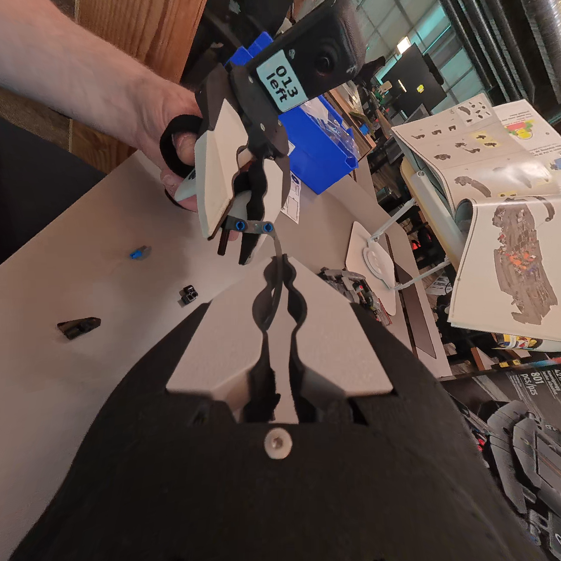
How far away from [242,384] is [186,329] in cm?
2.9

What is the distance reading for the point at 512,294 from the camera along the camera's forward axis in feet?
1.193

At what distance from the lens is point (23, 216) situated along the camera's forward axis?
304 millimetres

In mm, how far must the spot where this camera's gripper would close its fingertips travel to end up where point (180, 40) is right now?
699

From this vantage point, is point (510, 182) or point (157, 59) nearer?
point (510, 182)

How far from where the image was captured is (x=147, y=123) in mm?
208

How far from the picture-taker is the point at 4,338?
148 millimetres

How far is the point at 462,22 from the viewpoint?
465.7cm

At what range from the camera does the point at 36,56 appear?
195 millimetres

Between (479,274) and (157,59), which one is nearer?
(479,274)

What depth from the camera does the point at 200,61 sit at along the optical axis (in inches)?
34.78

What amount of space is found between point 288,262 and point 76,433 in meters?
0.173

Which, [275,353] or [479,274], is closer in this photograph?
[275,353]

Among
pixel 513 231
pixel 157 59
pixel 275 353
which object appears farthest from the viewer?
pixel 157 59

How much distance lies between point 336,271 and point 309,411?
0.211 meters

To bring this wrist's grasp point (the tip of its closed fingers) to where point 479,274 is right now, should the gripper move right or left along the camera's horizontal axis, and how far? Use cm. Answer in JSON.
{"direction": "right", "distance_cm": 30.7}

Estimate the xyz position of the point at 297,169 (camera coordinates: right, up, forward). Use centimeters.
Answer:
(3.7, 23.7, 50.3)

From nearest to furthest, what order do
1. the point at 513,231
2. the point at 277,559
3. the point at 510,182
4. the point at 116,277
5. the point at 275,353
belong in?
the point at 277,559, the point at 116,277, the point at 275,353, the point at 513,231, the point at 510,182

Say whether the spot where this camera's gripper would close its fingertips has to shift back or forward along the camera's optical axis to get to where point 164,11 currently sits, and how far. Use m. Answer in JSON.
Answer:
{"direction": "forward", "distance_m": 0.323}

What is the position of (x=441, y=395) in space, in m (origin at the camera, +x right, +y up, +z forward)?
(0.043, -0.031, 0.063)

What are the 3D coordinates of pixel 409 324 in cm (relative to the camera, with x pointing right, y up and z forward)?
(30.2, -10.3, 54.9)

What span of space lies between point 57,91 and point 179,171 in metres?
0.147

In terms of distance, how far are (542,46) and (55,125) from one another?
582.4 centimetres

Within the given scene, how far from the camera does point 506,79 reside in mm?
4695

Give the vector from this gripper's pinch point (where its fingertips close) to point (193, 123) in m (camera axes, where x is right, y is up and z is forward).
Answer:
(-0.060, 0.093, 0.009)

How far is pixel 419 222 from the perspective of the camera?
7.665 ft

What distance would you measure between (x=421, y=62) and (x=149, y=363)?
7.327 metres
